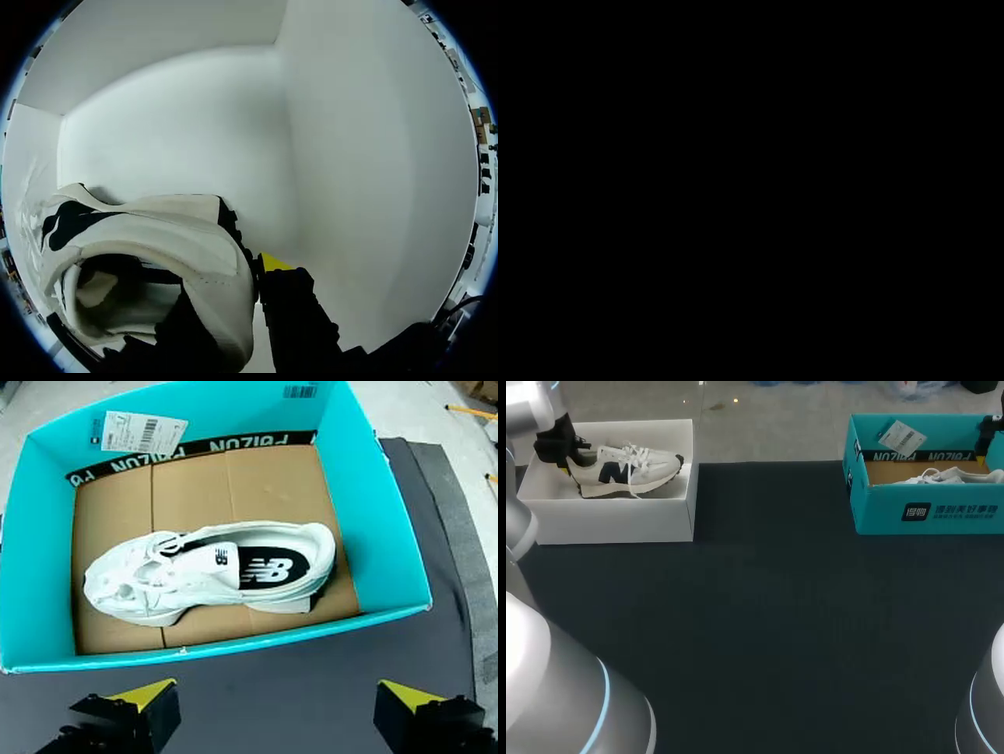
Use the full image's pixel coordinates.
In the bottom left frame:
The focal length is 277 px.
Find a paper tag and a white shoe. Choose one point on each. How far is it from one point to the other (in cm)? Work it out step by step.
Paper tag: pixel (137, 428), depth: about 27.5 cm
White shoe: pixel (213, 570), depth: about 25.4 cm
Offset in the image plane: about 21.8 cm
Depth offset = 27.5 - 25.4 = 2.1 cm
Total distance = sqrt(offset in the image plane^2 + depth offset^2) = sqrt(21.8^2 + 2.1^2) = 21.9 cm
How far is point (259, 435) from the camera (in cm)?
35.3
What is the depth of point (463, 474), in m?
1.40
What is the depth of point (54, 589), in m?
0.27
